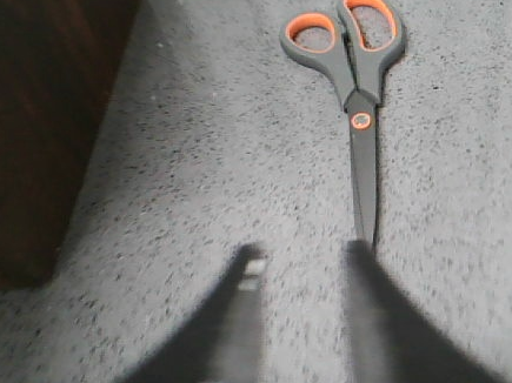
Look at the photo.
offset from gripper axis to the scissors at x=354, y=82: right by 0.035 m, down by 0.025 m
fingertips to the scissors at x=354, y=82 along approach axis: 0.232 m
